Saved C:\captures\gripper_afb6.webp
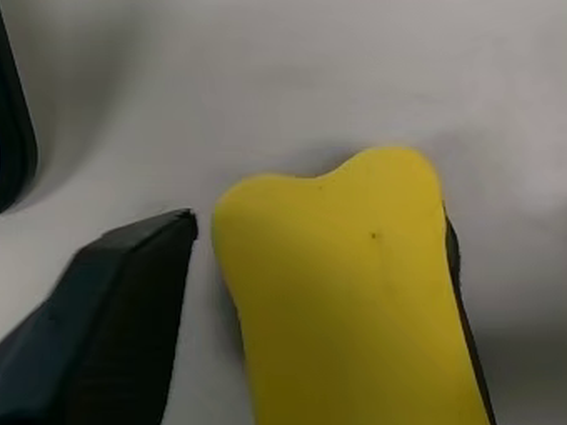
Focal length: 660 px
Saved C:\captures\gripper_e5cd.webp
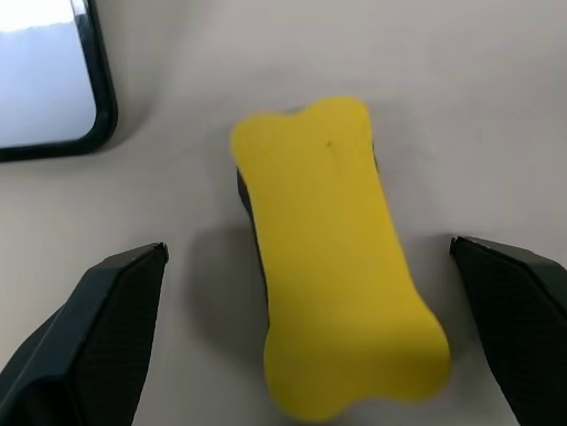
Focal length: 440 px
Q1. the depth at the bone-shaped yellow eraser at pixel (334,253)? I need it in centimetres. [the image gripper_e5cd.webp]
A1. 9.3

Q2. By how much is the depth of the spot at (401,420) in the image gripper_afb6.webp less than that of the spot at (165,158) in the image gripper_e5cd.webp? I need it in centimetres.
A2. 3.0

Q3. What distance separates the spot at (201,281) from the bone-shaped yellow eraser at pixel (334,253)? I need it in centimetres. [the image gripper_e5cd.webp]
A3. 3.7

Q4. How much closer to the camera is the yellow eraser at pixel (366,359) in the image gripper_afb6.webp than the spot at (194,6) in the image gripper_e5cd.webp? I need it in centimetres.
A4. 2.7

